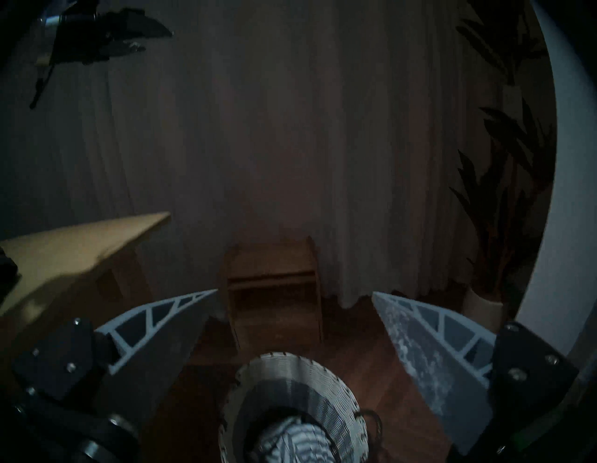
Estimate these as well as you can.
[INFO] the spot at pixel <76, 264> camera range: 29 cm
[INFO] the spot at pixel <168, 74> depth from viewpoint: 83 cm
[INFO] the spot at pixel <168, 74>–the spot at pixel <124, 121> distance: 28 cm
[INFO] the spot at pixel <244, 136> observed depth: 97 cm
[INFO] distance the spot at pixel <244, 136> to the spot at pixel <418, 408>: 127 cm
